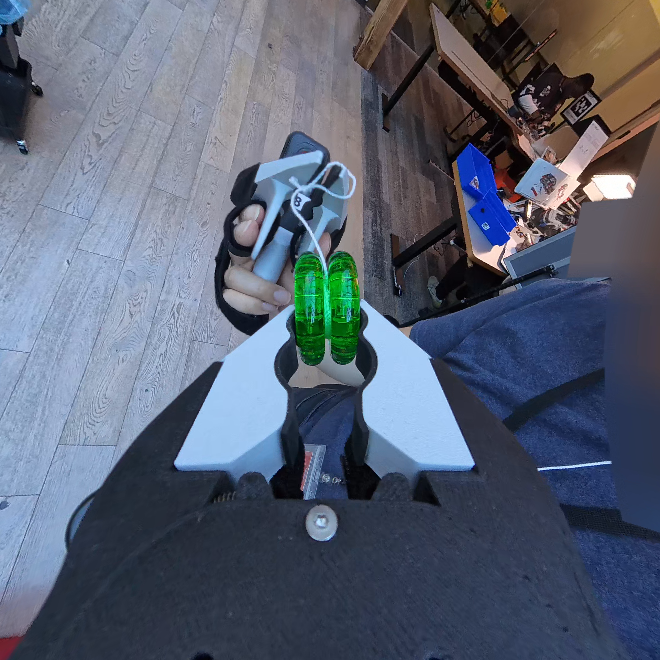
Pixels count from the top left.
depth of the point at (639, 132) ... 4.745 m
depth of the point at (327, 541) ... 0.048 m
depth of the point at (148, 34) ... 1.662 m
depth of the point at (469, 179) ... 1.624 m
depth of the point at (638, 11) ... 3.432 m
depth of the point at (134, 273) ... 1.232 m
